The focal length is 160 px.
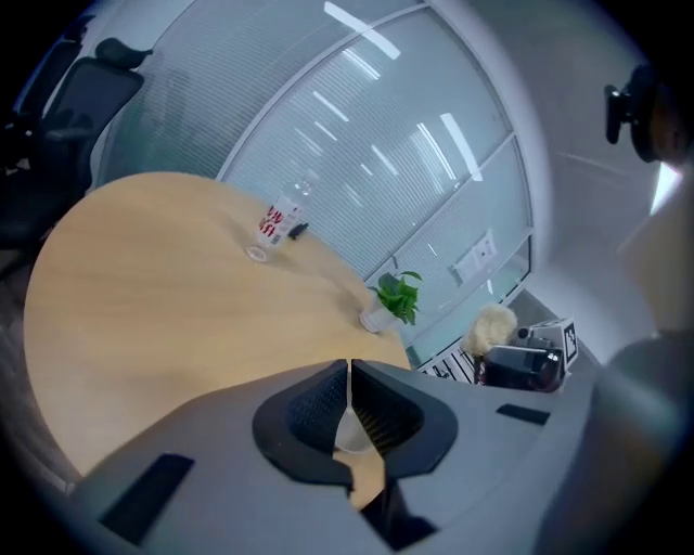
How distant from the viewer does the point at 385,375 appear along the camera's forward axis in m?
0.085

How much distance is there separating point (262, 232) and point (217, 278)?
0.134m

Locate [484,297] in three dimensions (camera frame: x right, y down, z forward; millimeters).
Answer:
(1554, 211, 1521)

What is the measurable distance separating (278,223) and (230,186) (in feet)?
1.596

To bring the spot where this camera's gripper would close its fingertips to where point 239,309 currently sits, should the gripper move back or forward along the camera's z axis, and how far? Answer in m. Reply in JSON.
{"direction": "forward", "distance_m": 0.127}

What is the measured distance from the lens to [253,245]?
1.275 ft

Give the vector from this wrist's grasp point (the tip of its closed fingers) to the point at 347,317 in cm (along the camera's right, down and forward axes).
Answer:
(-0.4, 5.9, 36.3)

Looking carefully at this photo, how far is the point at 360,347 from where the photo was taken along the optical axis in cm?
40.0

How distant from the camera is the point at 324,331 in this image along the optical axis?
13.94 inches

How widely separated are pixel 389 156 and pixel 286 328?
0.976m

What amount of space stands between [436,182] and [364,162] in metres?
0.482

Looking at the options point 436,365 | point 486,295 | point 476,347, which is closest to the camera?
point 476,347

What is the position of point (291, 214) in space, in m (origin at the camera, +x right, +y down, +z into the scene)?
(-0.113, -0.133, 0.314)

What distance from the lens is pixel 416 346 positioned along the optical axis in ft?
5.796

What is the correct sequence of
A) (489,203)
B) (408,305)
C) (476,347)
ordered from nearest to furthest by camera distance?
(476,347), (408,305), (489,203)

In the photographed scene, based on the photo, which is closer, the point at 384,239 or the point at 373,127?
the point at 373,127

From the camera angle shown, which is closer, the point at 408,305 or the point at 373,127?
the point at 408,305

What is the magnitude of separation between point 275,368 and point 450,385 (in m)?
0.229

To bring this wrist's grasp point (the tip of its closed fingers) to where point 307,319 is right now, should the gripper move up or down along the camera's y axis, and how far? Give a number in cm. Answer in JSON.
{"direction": "down", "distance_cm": 3.4}

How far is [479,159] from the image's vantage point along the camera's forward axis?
79.2cm

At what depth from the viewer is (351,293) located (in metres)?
0.632

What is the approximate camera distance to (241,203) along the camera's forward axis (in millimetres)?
515

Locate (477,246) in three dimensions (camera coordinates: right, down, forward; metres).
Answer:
(1.114, -0.274, 1.158)

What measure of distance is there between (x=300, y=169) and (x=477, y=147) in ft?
3.858

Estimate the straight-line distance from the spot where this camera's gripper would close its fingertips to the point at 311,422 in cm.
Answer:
5.4

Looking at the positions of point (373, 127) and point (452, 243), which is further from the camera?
point (452, 243)

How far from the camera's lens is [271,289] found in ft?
1.080
